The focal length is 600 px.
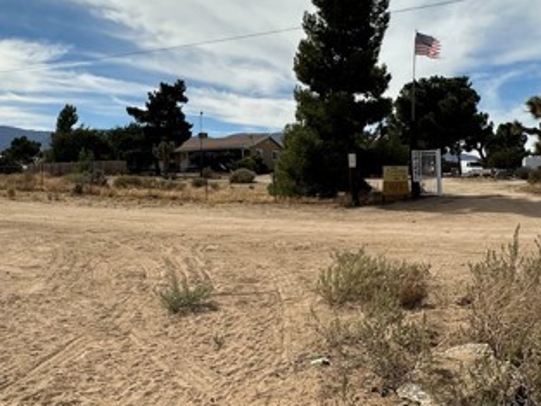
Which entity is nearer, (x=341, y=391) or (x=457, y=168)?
(x=341, y=391)

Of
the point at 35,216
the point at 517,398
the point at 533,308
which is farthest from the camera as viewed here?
the point at 35,216

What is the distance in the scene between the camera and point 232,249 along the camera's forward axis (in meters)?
11.4

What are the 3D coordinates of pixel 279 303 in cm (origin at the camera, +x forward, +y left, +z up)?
(745, -10, -121)

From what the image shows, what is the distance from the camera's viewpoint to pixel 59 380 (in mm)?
5278

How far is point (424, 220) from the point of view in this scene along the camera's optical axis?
16.5 metres

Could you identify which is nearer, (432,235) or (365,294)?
(365,294)

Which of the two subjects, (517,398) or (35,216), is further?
(35,216)

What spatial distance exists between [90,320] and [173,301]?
97 centimetres

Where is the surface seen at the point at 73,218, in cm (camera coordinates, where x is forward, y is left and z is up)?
(1740, 577, -43)

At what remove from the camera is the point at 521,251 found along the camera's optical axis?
9861 millimetres

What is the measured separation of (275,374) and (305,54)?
2008 cm

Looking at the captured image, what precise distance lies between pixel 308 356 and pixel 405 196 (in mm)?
17909

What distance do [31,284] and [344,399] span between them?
599 cm

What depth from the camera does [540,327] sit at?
15.4 ft

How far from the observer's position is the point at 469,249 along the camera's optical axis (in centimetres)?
1055

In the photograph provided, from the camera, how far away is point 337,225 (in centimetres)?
1540

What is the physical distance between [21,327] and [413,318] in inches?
169

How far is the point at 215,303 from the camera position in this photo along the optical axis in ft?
24.8

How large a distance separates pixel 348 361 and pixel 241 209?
606 inches

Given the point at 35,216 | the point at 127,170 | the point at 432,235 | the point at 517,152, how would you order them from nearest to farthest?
the point at 432,235
the point at 35,216
the point at 127,170
the point at 517,152

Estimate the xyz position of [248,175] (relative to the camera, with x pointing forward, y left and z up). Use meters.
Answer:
(46.47, 1.78, 2.22)

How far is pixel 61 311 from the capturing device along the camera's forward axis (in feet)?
24.3
